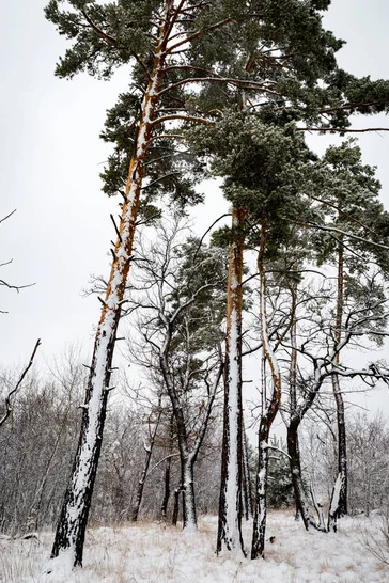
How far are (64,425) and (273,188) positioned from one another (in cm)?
1492

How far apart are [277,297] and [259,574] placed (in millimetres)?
8025

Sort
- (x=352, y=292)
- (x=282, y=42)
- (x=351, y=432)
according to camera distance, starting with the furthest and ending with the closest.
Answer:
(x=351, y=432) > (x=352, y=292) > (x=282, y=42)

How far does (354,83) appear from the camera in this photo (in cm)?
710

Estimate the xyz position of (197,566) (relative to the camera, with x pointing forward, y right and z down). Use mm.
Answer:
(5227, 45, 4457)

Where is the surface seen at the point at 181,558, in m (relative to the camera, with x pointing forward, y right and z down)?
(5.77, -0.24, 4.78)

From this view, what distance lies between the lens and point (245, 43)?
305 inches

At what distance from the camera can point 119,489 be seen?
19.1 meters

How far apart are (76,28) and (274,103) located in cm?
498

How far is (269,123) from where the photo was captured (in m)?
8.11

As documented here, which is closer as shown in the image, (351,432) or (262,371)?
(262,371)

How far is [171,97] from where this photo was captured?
909 cm

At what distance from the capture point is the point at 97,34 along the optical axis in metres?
7.40

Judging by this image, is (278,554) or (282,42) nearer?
(278,554)

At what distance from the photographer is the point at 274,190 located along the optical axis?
6.67 meters

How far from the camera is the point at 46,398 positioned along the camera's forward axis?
1878cm

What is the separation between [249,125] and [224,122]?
1.86 ft

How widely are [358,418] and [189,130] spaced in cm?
2625

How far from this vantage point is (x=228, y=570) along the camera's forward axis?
5.04 m

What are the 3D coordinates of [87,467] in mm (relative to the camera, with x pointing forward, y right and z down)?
(5197, -1718, 2816)

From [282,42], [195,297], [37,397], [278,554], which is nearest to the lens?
[278,554]

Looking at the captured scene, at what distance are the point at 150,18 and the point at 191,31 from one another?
1080 millimetres
